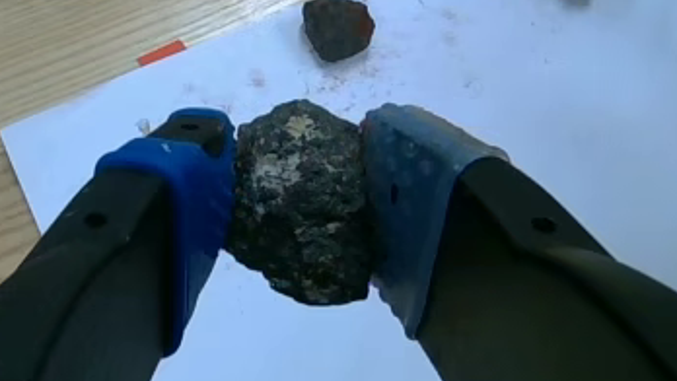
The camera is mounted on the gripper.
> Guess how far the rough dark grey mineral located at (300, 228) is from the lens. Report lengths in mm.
129 millimeters
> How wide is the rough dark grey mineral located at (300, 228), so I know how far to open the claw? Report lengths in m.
0.022 meters
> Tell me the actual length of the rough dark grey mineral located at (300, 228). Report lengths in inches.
1.4 inches
